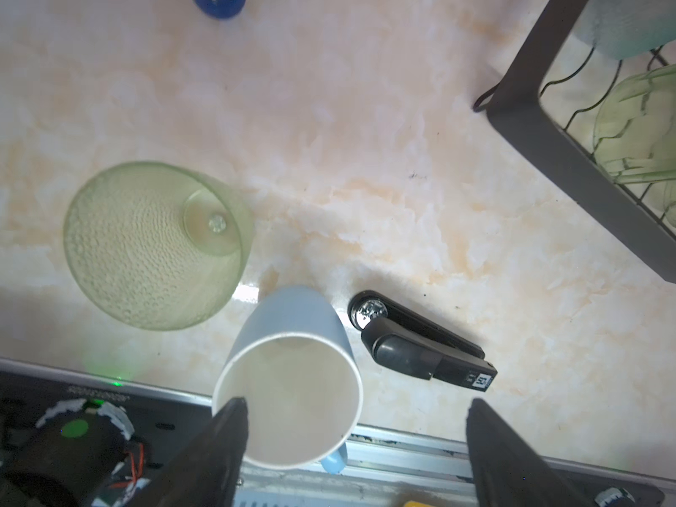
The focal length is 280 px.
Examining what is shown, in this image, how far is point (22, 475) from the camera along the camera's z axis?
19.6cm

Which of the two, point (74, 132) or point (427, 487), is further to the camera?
point (427, 487)

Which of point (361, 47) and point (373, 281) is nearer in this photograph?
point (361, 47)

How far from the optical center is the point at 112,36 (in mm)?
199

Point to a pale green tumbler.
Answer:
(135,254)

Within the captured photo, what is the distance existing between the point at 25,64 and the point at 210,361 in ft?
0.768

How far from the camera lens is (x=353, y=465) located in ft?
0.988

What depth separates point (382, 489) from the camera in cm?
31.2

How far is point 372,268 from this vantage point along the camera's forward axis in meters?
0.257

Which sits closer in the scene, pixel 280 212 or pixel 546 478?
pixel 546 478

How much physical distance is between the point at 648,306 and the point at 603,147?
211 mm

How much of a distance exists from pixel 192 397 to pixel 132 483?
8.7 cm

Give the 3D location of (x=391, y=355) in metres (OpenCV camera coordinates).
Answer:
(0.040, 0.071, 0.207)

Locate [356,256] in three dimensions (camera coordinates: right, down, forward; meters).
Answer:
(0.017, 0.003, 0.253)

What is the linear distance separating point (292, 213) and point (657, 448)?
0.563 metres

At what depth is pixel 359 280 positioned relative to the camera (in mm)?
259

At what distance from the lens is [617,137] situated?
21.2 cm

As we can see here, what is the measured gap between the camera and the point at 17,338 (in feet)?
0.774
